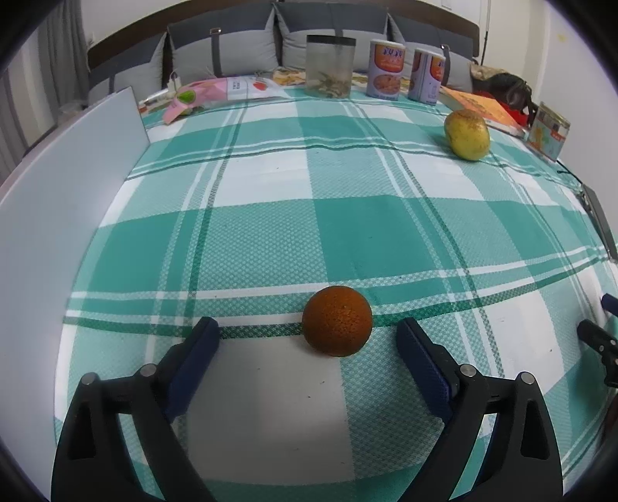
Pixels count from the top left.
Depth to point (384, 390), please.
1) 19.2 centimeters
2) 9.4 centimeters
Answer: 2
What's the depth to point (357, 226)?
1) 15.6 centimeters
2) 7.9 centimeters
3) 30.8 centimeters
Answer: 1
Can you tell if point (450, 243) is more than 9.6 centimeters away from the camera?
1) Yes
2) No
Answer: 1
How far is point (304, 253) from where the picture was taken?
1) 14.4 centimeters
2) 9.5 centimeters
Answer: 1
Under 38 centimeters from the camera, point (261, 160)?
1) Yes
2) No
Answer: 1
